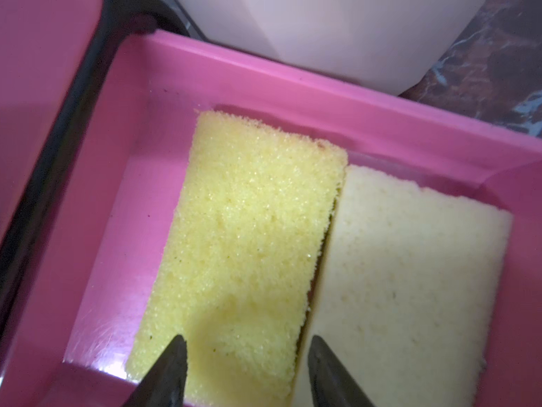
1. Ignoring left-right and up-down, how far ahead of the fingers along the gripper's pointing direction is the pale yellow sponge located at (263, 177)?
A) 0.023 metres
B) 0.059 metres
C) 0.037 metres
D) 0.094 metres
C
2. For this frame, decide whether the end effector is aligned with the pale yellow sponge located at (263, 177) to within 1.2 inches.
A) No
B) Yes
A
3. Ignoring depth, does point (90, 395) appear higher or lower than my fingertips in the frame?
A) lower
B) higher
A
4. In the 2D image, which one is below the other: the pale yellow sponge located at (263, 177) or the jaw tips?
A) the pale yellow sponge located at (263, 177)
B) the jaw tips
B
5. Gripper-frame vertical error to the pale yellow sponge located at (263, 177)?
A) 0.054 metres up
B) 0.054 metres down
A
